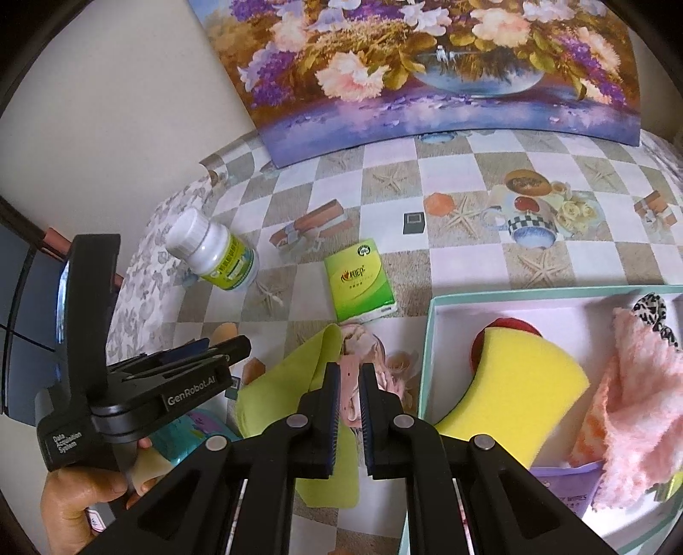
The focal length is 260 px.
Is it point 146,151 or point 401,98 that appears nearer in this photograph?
point 401,98

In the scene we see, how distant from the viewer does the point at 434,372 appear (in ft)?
0.594

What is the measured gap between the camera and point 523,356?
11.7 centimetres

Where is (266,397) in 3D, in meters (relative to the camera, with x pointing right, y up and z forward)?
(-0.061, -0.075, 0.187)

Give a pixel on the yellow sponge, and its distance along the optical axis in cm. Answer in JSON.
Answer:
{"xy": [525, 384], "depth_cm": 11.4}

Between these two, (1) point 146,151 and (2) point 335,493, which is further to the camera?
(1) point 146,151

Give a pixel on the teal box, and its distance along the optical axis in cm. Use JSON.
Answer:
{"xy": [431, 342], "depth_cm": 17.8}

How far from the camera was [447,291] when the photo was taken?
0.202m

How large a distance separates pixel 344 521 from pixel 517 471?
0.592 feet

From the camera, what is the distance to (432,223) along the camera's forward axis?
0.229 meters

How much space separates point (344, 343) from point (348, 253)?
7.7cm

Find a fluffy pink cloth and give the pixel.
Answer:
[636,393]

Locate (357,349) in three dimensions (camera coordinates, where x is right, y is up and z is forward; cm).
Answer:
(0.9, -3.6, 19.5)

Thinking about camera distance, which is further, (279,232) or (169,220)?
(169,220)

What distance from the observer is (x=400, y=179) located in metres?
0.262

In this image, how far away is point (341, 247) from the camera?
25.8 centimetres

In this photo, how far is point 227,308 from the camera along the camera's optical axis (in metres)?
0.289

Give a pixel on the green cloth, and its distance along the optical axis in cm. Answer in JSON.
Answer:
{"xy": [290, 384], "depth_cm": 18.3}

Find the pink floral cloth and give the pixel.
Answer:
(354, 384)

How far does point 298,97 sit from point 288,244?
0.202 metres

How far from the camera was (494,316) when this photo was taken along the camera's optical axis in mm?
177

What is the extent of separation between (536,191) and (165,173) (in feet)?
2.399
